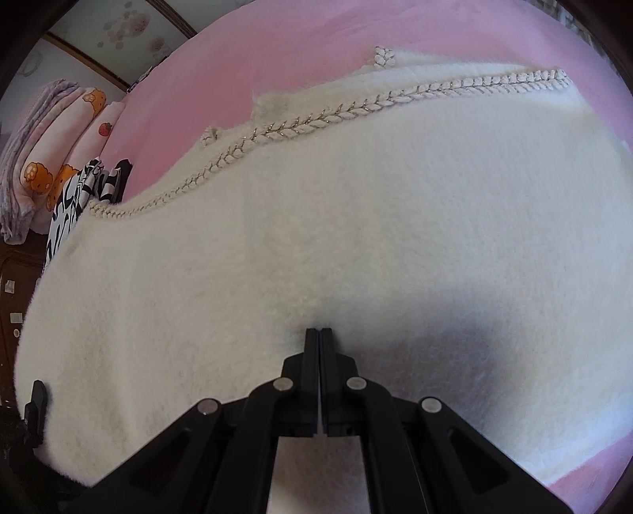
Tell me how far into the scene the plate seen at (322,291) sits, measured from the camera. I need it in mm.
Plate not found

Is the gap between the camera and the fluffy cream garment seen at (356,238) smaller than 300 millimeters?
Yes

